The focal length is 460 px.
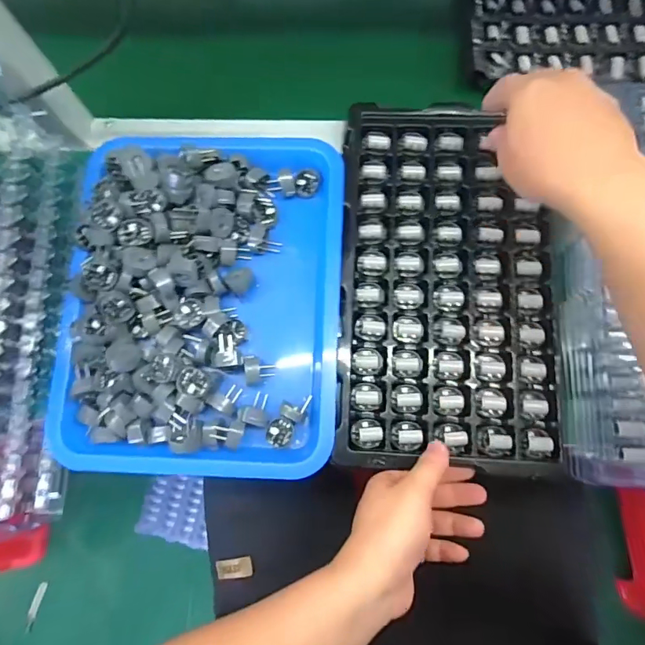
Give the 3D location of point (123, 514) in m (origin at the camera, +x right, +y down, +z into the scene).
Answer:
(-0.501, 0.483, 1.150)

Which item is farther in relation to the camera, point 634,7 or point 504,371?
point 634,7

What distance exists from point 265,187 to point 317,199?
0.057m

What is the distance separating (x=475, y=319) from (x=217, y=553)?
409 millimetres

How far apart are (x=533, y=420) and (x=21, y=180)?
1.637 ft

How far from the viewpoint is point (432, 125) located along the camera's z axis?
468 millimetres

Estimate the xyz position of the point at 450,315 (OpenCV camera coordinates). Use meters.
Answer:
(0.120, -0.006, 0.431)

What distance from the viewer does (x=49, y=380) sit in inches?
17.01

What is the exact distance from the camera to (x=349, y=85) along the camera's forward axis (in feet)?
2.515

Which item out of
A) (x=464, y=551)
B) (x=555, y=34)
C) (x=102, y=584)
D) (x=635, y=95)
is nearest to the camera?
(x=464, y=551)

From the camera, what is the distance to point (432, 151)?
46.5 centimetres

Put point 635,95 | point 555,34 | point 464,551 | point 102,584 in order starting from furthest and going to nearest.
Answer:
point 102,584, point 555,34, point 635,95, point 464,551

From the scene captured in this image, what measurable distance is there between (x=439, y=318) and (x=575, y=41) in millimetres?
352

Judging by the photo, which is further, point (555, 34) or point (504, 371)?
point (555, 34)

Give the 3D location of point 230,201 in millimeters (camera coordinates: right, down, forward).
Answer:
(-92, -121, 456)

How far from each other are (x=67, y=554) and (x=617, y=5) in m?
1.483

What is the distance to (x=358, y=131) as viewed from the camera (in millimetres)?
461

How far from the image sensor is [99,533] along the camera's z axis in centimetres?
114.7

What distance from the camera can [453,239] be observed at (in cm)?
44.5

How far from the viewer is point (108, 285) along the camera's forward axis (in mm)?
430

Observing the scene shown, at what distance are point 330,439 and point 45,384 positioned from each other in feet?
0.897

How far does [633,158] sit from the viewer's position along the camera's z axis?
11.30 inches

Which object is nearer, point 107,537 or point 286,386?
point 286,386
